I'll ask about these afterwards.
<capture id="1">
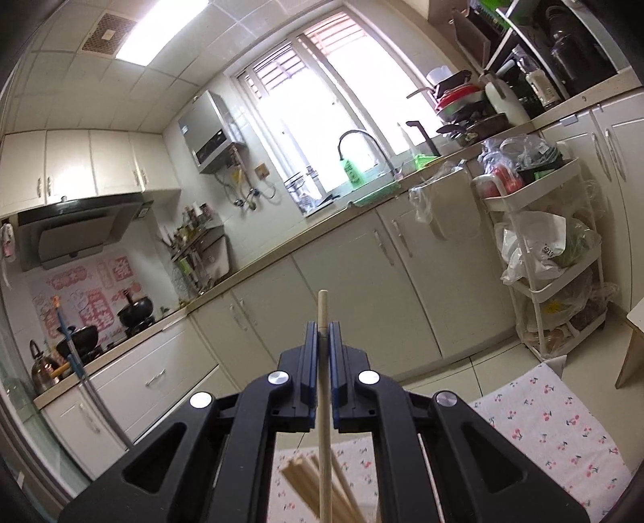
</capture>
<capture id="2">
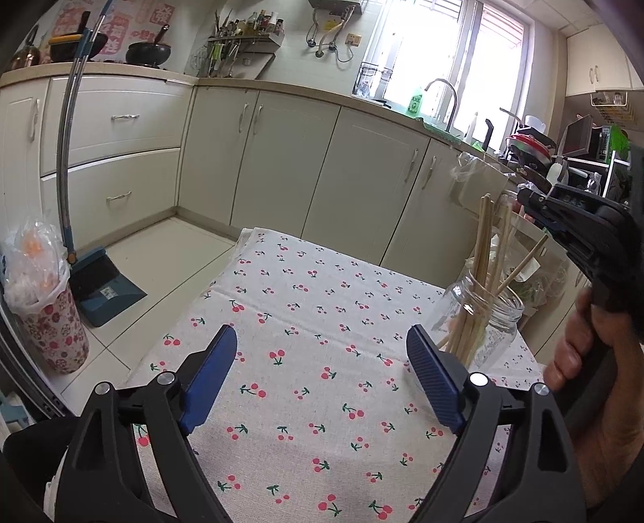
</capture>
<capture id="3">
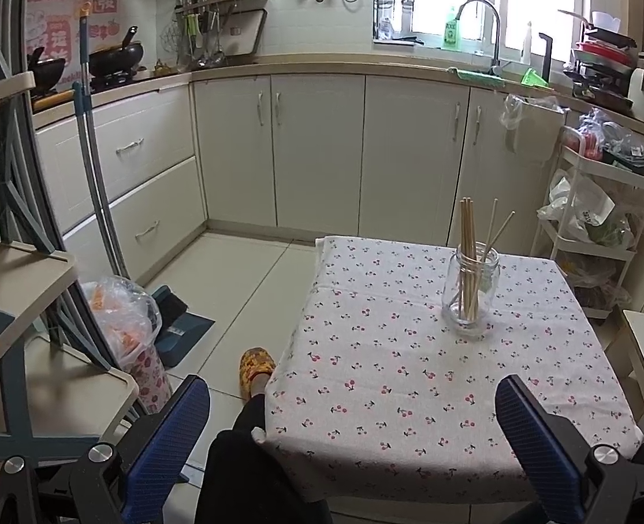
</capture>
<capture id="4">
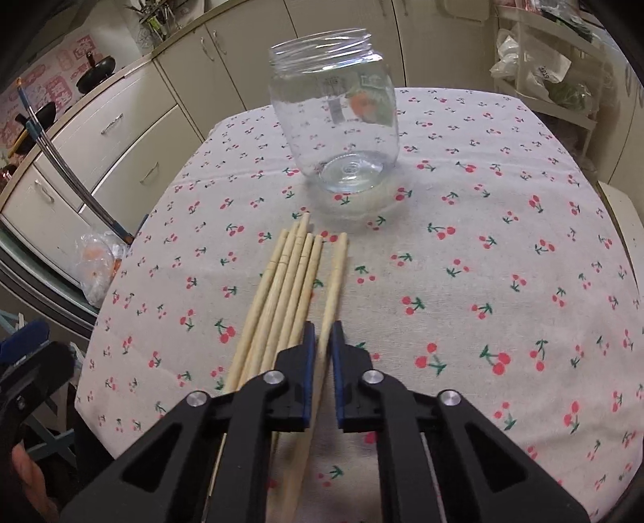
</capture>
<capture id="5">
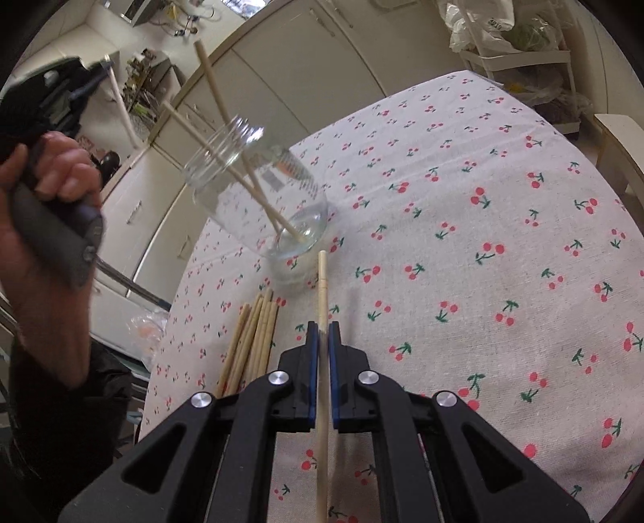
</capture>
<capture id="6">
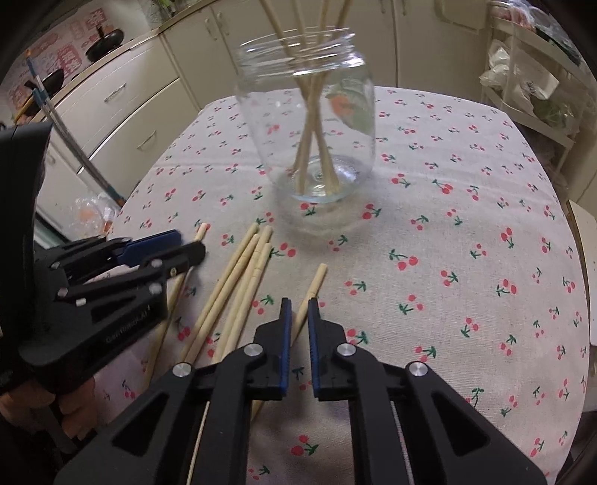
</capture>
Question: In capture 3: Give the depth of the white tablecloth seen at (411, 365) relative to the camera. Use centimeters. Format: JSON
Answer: {"answer_cm": 46.4}

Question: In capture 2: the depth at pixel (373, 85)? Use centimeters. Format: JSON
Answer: {"answer_cm": 123.8}

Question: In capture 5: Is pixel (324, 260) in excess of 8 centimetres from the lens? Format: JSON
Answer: {"answer": true}

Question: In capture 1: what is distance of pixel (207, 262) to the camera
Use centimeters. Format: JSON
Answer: {"answer_cm": 161.6}

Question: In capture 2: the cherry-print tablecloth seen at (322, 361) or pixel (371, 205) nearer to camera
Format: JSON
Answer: {"answer": "cherry-print tablecloth seen at (322, 361)"}

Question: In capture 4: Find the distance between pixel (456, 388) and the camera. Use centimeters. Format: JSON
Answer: {"answer_cm": 9.7}

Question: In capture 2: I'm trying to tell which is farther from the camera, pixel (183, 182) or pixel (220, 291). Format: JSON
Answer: {"answer": "pixel (183, 182)"}

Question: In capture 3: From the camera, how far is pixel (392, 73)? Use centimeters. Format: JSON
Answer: {"answer_cm": 110.2}

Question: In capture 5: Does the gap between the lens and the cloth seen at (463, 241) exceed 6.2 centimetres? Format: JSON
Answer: {"answer": true}

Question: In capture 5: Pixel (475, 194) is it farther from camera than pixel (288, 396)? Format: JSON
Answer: {"answer": true}

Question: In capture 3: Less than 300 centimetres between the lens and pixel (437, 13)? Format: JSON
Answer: {"answer": true}

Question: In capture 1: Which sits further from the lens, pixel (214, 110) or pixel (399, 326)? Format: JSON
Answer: {"answer": "pixel (214, 110)"}

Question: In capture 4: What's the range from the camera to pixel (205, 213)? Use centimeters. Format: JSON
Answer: {"answer_cm": 21.8}

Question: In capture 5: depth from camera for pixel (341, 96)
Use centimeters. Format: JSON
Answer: {"answer_cm": 78.1}

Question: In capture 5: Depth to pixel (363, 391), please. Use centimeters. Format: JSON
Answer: {"answer_cm": 7.3}

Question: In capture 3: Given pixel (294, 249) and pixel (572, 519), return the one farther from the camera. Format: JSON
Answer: {"answer": "pixel (294, 249)"}

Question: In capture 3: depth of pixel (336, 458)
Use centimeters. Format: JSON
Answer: {"answer_cm": 34.9}

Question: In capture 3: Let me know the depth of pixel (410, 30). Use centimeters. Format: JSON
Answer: {"answer_cm": 148.3}

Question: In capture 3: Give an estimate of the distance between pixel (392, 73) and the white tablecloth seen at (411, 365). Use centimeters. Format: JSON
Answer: {"answer_cm": 103.2}

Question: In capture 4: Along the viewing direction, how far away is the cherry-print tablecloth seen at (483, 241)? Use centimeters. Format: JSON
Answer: {"answer_cm": 13.3}

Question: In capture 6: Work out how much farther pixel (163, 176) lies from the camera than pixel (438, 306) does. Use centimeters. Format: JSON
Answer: {"answer_cm": 12.8}

